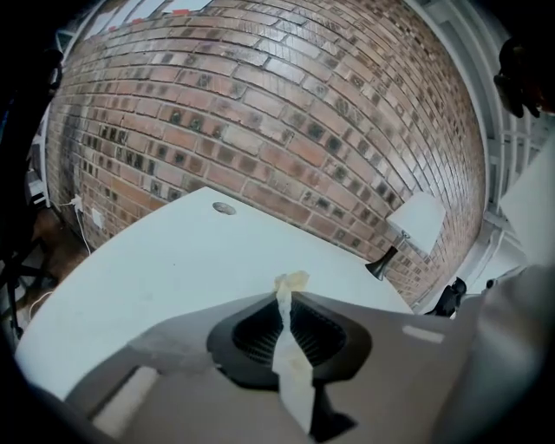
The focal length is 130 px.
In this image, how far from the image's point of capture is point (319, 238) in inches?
18.89

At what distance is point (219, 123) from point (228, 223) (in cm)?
29.1

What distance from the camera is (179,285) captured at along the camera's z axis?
0.357 ft

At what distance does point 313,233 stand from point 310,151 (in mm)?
282

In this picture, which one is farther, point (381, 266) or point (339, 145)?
point (381, 266)

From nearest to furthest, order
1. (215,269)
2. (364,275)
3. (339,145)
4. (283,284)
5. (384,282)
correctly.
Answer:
(283,284)
(215,269)
(339,145)
(364,275)
(384,282)

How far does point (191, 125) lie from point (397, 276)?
1.342 meters

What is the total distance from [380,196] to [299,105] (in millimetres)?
430

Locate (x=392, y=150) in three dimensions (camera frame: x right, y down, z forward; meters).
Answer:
(0.411, -0.281, 0.360)

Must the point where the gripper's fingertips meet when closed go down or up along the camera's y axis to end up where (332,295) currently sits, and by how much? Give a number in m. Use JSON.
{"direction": "down", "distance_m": 0.079}

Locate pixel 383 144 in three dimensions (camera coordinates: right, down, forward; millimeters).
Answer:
(362, -290, 350)

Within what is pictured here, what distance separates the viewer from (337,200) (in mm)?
431

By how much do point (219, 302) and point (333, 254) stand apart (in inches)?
14.78

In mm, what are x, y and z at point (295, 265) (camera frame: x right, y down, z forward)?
(27, 79, 253)

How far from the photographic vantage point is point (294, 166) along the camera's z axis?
0.370m

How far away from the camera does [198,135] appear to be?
298mm

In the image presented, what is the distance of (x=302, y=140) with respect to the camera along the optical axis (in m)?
0.338

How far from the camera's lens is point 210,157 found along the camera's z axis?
0.332 meters

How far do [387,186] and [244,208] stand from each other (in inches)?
20.95

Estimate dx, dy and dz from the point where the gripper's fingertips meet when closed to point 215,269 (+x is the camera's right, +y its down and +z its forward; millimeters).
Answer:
(-92, 2, 44)

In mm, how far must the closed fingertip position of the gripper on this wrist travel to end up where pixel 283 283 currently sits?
7

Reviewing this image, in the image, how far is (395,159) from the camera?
375 millimetres

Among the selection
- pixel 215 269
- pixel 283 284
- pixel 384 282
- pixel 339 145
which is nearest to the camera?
pixel 283 284

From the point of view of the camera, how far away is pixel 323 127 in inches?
12.77

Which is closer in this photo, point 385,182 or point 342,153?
point 342,153

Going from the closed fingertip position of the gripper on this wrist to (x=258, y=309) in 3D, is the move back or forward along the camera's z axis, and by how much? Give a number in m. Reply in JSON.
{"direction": "back", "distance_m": 0.032}

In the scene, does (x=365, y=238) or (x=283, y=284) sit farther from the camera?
(x=365, y=238)
